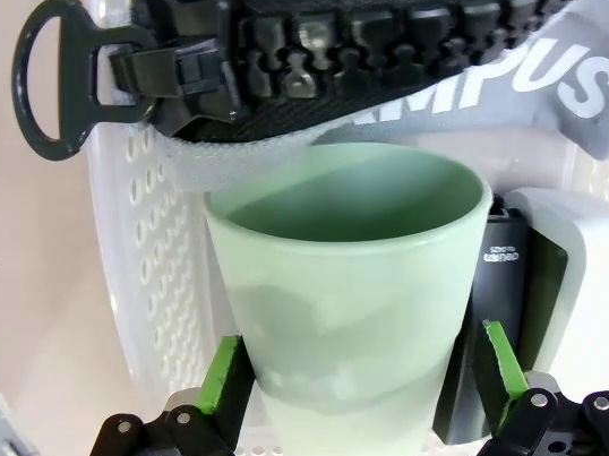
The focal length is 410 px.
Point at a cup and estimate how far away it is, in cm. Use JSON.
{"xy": [352, 280], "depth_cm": 8.7}
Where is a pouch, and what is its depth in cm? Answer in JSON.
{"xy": [556, 80], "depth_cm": 14.1}
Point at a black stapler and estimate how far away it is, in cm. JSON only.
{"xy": [509, 280], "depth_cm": 16.1}
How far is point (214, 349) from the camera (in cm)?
19.8
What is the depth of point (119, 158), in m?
0.10
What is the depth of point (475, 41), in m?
0.06
